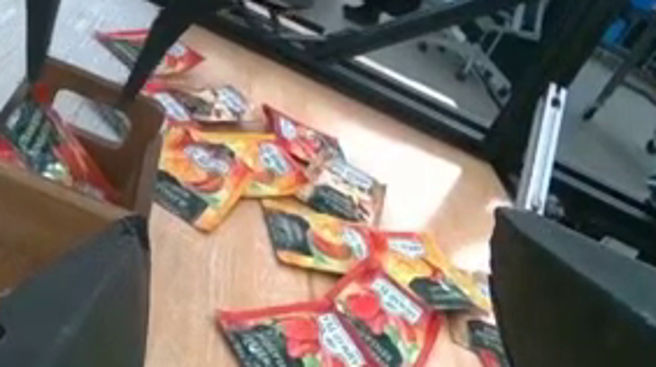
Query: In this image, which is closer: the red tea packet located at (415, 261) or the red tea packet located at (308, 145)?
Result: the red tea packet located at (415, 261)
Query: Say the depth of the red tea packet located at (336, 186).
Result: 54.8 centimeters
